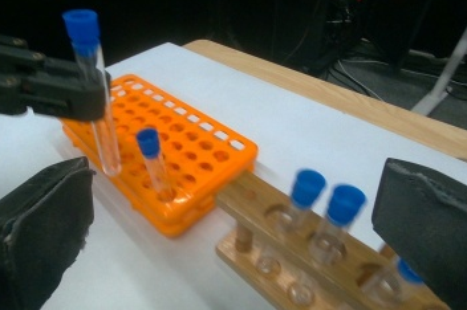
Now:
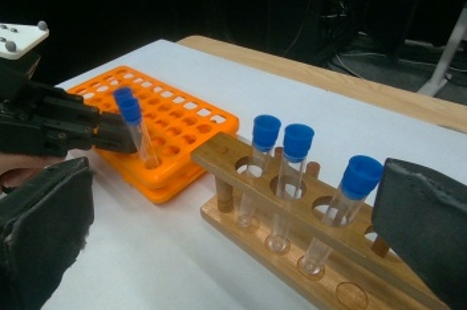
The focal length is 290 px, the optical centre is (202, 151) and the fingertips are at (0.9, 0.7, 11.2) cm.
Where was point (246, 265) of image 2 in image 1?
out of view
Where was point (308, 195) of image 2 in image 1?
[349, 260]
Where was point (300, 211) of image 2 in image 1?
[334, 275]
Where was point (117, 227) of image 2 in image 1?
[125, 259]
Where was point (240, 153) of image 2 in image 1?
[269, 199]
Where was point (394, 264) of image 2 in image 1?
out of view
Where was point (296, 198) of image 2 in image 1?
[329, 256]
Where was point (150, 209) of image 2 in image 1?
[160, 242]
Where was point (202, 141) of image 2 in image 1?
[220, 172]
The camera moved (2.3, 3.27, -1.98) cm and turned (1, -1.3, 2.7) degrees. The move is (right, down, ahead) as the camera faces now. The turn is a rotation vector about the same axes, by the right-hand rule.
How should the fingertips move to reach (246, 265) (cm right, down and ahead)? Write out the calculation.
In image 1: out of view, so can't triangulate
Depth ≈ 23.7 cm
Right of the camera = (x − centre x) × depth ÷ focal length = (246 − 202) × 23.7 ÷ 290 = 3.6 cm
Down from the camera = (y − centre y) × depth ÷ focal length = (265 − 151) × 23.7 ÷ 290 = 9.3 cm
Offset = (right, down, depth) − fingertips = (3.6, 9.3, 23.7) − (0.9, 0.7, 11.2) = (2.7, 8.6, 12.5) cm
Between the fingers? no
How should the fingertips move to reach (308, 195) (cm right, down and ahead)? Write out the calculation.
In image 1: (349, 260)
Lens distortion: small
Without the rotation = (349, 260) rotated by (-1, 1.3, -2.7) degrees = (364, 260)
Parallax in y = 260 − 195 = 65 px
Pixels from centre = 260 − 151 = 109 px
Depth = (focal length × move down − pixels from centre × move ahead) ÷ parallax = (290 × 3.27 − 109 × (-1.98)) ÷ 65 = (948.3 − (-215.82)) ÷ 65 = 1164.12 ÷ 65 = 17.9 cm
Right of the camera = (x − centre x) × depth ÷ focal length = (308 − 202) × 17.9 ÷ 290 = 6.5 cm
Down from the camera = (y − centre y) × depth ÷ focal length = (195 − 151) × 17.9 ÷ 290 = 2.7 cm
Offset = (right, down, depth) − fingertips = (6.5, 2.7, 17.9) − (0.9, 0.7, 11.2) = (5.6, 2.0, 6.7) cm
Between the fingers? no
